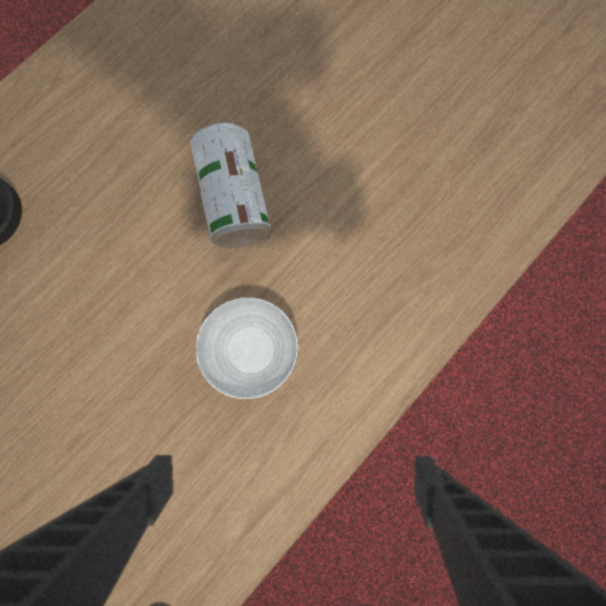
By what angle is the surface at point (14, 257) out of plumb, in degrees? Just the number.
90
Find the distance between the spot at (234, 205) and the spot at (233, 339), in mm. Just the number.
147
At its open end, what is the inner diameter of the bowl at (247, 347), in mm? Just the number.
101
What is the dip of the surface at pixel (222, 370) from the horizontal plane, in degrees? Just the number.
48
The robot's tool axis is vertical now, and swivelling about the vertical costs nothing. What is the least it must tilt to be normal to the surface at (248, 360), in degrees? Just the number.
0
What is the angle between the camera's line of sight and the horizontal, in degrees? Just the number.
80
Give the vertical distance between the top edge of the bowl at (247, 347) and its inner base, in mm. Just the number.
41
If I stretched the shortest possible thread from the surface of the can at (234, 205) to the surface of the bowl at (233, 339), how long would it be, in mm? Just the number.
66
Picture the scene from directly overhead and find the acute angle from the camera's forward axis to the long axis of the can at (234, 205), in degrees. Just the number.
18
